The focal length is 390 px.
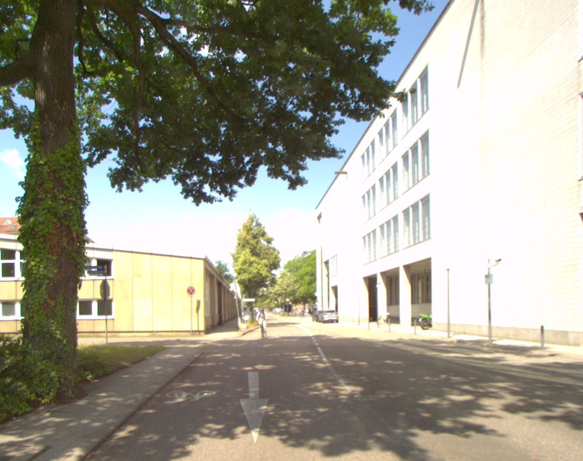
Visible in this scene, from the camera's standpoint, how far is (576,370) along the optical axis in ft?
31.9

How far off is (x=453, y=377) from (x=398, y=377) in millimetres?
1136

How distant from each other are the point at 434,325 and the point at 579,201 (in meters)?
12.1

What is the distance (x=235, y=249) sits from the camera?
37.6 metres

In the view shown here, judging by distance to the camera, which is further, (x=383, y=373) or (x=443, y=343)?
(x=443, y=343)

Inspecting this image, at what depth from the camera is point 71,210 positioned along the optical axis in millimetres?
6258

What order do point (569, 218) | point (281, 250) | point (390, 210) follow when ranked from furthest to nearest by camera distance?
point (281, 250) → point (390, 210) → point (569, 218)

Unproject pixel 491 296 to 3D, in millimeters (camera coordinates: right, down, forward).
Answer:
(9540, 3302, 19966)

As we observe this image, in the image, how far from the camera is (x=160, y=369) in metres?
10.00

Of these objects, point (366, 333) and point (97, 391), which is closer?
point (97, 391)

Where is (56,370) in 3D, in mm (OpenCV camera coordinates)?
(-3676, 2121, 5404)

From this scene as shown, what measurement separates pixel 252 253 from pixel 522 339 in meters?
26.9

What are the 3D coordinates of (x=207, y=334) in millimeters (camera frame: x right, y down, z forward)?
(-5352, 6475, 23335)

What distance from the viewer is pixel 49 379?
5254 millimetres

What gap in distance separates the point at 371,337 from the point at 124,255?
607 inches

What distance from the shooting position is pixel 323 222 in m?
64.3

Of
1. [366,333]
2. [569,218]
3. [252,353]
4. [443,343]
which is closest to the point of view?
[252,353]

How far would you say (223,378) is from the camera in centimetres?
879

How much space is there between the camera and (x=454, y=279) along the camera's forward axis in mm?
23604

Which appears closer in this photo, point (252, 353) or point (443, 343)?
point (252, 353)

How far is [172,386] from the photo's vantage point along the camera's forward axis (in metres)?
7.87

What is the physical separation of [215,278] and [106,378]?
2350cm

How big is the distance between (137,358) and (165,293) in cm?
1196
